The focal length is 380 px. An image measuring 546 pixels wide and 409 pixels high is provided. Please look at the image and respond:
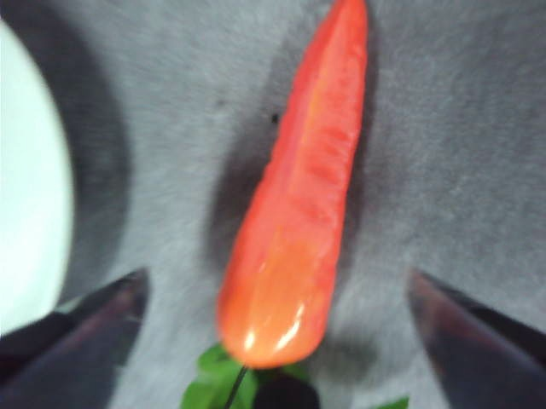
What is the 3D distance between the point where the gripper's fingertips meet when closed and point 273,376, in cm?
3.8

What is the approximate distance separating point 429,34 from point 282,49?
60mm

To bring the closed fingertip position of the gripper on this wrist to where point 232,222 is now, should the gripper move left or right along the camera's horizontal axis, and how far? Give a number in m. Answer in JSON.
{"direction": "left", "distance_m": 0.021}

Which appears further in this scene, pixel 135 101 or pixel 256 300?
pixel 135 101

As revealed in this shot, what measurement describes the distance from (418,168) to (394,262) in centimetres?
4.1

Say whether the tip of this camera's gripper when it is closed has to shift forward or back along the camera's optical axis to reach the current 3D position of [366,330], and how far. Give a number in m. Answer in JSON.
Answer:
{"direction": "forward", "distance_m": 0.029}

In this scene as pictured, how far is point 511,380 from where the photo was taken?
85 millimetres

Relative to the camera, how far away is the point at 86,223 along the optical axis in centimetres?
17.3

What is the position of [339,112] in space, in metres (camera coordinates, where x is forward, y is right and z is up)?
(0.142, 0.022, 0.034)

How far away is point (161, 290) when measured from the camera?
0.17m

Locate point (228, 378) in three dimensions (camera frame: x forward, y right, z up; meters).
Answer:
(0.144, -0.019, -0.065)

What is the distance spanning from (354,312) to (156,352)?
8.9 centimetres

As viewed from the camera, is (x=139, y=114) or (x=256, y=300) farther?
(x=139, y=114)

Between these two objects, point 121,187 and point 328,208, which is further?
point 121,187

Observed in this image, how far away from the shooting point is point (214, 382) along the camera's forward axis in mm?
145

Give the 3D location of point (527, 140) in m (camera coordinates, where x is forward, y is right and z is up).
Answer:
(0.156, 0.100, 0.026)

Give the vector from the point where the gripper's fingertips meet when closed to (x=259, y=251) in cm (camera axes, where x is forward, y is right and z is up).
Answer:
(0.0, -0.7, 0.9)

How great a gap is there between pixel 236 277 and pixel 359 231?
5.8cm

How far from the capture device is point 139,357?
0.17m

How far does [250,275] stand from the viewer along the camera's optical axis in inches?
5.22

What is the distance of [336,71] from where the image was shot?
0.14 meters

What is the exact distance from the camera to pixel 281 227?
13.5 cm

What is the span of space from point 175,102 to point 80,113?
0.04 metres

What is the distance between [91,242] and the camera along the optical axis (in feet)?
0.57

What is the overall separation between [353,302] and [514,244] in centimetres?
6.9
